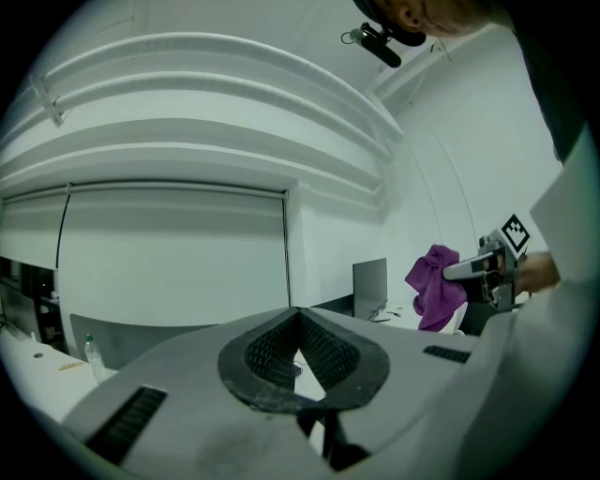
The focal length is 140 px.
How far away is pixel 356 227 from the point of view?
3.788 feet

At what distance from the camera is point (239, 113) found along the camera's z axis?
2.166 ft

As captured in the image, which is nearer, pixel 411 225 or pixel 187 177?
pixel 187 177

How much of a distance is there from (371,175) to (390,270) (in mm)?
981

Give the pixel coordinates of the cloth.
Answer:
(432,287)

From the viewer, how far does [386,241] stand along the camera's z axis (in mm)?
1338

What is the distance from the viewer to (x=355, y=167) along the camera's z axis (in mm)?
1124

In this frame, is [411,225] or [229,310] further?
[411,225]

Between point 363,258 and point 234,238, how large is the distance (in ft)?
3.290

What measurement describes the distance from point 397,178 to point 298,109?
1256 millimetres

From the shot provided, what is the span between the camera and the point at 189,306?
63.7cm

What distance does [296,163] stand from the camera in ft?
3.121

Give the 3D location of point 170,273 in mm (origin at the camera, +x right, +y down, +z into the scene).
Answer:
(-723, 195, 617)

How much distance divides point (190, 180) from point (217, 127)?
361mm

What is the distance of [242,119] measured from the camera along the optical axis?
0.664 meters

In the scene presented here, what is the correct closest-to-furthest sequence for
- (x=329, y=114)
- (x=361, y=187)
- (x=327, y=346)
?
(x=327, y=346), (x=329, y=114), (x=361, y=187)

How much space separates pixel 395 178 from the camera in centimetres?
128.7

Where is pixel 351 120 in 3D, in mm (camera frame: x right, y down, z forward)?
(605, -1384, 1313)
